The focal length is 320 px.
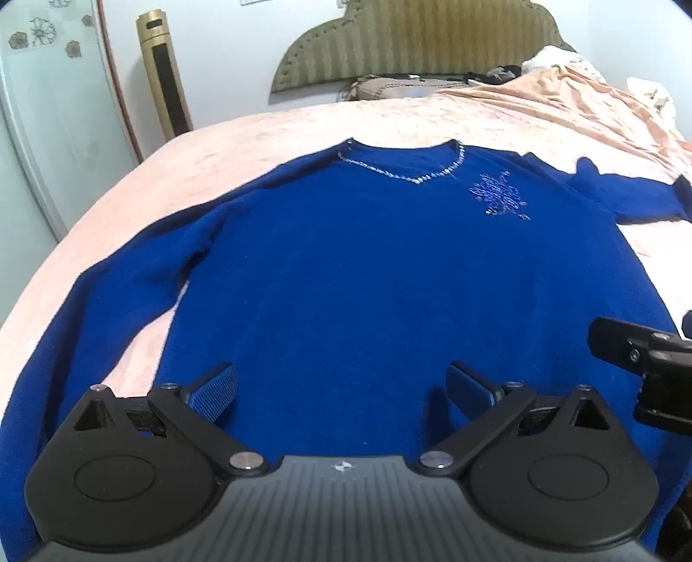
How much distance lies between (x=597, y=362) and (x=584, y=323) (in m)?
0.033

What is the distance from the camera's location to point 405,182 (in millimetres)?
333

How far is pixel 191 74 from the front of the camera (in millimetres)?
1150

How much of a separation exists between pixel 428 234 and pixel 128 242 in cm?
28.9

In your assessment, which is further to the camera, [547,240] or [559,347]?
[547,240]

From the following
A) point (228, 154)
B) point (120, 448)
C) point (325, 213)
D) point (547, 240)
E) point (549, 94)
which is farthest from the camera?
point (549, 94)

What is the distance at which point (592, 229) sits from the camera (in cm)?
24.1

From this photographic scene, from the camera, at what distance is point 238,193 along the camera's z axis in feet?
1.100

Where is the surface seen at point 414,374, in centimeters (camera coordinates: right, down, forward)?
(3.9, 4.6, 16.0)

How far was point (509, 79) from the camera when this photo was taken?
96.5cm

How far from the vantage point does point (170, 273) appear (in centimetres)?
23.4

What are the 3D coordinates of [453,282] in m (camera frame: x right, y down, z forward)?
(0.077, -0.002, 0.210)

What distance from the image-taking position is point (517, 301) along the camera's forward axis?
0.191 meters

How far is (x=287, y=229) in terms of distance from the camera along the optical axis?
279mm

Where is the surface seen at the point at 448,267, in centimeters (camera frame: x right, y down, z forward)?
(7.8, -1.3, 22.2)

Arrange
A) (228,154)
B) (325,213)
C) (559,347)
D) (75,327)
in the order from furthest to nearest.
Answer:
1. (228,154)
2. (325,213)
3. (75,327)
4. (559,347)

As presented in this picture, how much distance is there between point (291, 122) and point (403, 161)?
1.123ft

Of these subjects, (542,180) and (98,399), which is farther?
(542,180)

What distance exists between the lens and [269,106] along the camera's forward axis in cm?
135.5

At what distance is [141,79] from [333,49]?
3.067ft

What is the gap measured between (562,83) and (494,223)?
77.7cm

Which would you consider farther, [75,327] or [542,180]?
[542,180]

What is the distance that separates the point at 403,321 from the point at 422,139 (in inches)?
14.41
